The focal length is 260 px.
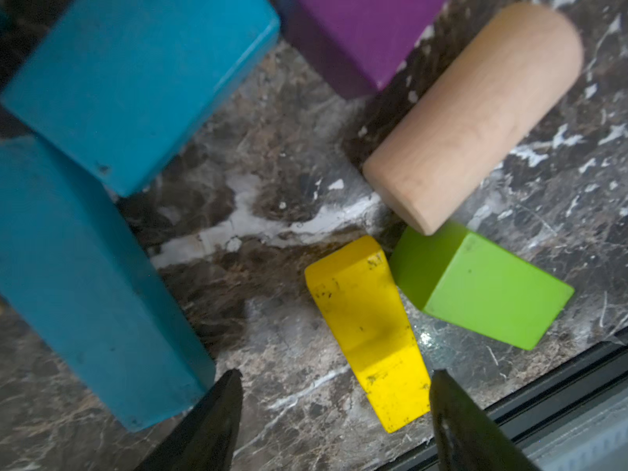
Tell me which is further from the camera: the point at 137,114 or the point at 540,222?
the point at 540,222

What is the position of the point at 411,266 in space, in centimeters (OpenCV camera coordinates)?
(3.6, 1.1, 9.4)

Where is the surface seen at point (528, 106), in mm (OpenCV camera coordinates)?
(58, -33, 66)

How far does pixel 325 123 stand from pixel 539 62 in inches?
2.35

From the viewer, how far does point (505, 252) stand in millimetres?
81

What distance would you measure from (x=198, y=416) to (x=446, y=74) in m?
0.113

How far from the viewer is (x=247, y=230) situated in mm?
96

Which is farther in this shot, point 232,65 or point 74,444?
point 74,444

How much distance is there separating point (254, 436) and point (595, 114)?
8.11 inches

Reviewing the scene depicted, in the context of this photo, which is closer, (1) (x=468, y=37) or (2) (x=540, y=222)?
(1) (x=468, y=37)

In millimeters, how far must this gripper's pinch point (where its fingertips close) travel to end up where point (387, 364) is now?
29

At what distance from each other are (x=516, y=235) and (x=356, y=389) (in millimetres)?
105

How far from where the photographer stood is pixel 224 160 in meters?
0.088

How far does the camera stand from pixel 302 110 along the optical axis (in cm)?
8.6

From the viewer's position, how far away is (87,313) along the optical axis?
0.268ft

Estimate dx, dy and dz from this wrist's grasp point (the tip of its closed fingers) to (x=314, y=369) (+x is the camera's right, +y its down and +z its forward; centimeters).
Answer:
(-0.8, 0.9, 2.9)

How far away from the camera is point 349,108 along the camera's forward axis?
0.288ft

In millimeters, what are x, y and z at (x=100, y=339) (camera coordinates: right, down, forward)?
(-64, 29, 85)

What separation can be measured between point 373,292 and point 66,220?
92 mm

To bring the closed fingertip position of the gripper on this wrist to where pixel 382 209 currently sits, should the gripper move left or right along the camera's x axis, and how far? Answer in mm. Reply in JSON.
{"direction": "right", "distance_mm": 19}

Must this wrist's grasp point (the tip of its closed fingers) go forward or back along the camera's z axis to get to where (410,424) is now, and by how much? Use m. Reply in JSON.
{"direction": "forward", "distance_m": 0.055}

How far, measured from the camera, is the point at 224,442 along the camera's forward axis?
85 mm

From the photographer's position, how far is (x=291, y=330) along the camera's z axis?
0.114 metres

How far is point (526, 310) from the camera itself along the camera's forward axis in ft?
0.301

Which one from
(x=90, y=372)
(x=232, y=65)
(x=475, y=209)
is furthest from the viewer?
(x=475, y=209)

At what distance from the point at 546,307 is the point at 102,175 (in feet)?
0.487

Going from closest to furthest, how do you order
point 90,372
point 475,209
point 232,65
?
point 232,65
point 90,372
point 475,209
